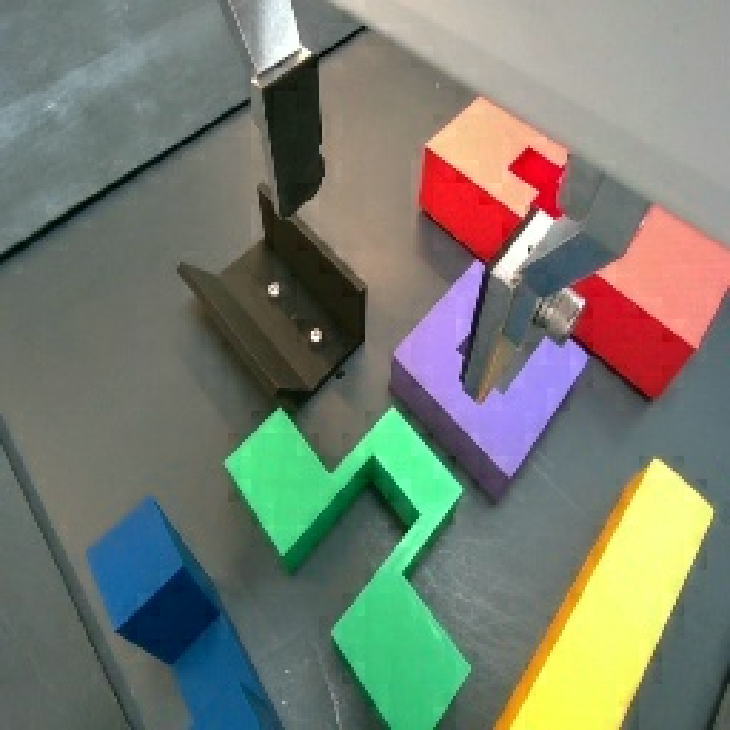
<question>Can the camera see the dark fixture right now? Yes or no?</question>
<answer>Yes.</answer>
